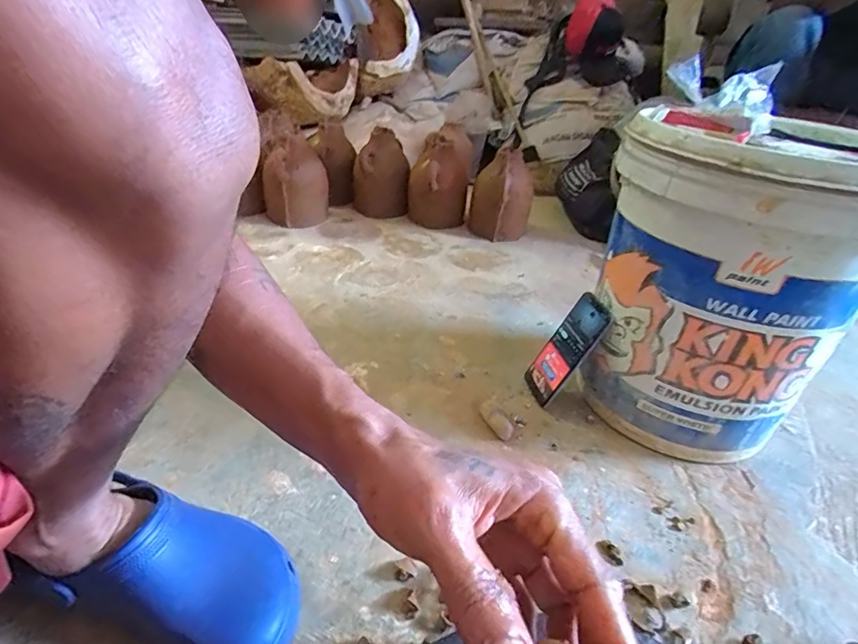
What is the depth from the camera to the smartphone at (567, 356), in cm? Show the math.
Opposite edges: (601, 302), (532, 395)
Actual size across the line of sight ≈ 16.2 cm
Size in pixels = √((601 - 532)² + (395 - 302)²) = 116 px
Focal length ≈ 470 px
Distance from the camera = focal length · actual size / size in pixels = 470 · 16.2 / 116 = 65.6 cm
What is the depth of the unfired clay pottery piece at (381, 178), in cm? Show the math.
Opposite edges: (384, 127), (378, 218)
Actual size across the line of sight ≈ 23.5 cm
Size in pixels = √((384 - 378)² + (218 - 127)²) = 91 px
Distance from the camera = focal length · actual size / size in pixels = 470 · 23.5 / 91 = 121.4 cm
